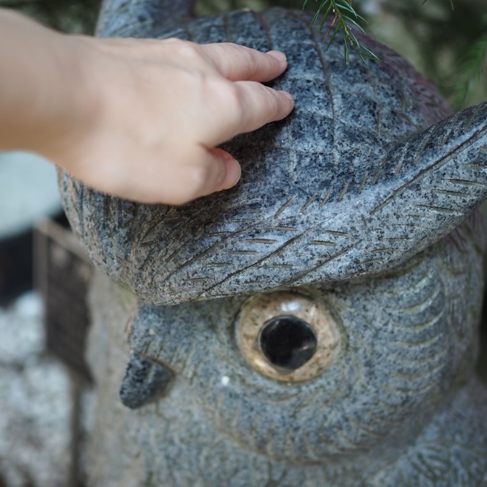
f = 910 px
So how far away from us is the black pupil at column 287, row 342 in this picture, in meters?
0.634 meters
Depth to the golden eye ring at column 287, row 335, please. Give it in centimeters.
63.3 centimeters
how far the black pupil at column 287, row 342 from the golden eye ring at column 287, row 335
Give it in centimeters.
0.5 centimeters
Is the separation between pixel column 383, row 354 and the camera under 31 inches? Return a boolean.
true
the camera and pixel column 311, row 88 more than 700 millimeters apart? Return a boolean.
false
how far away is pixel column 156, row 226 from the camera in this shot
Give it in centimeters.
57.0 centimeters
